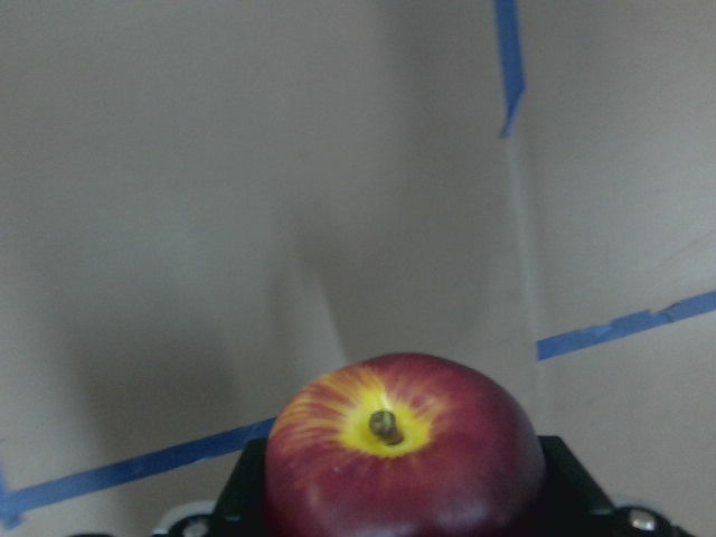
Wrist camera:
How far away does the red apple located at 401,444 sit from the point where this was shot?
5.3 inches
